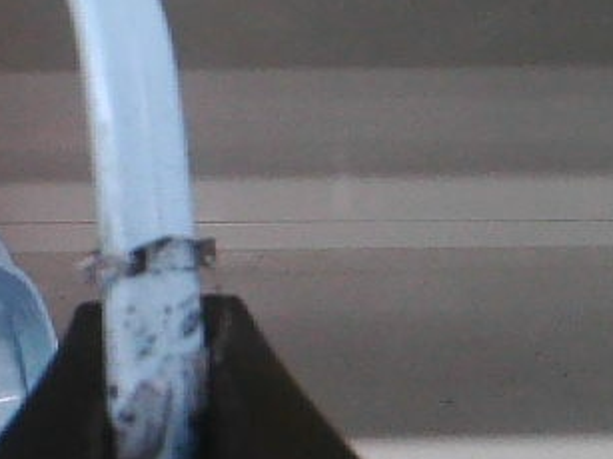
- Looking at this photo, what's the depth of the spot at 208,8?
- 586 millimeters from the camera.
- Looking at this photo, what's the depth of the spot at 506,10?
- 621 millimeters from the camera.
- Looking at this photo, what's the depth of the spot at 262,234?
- 665 millimeters from the camera.
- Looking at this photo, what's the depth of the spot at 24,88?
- 594 millimeters from the camera.
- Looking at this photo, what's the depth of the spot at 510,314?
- 632 millimeters from the camera.
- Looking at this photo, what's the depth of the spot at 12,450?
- 83 millimeters from the camera.
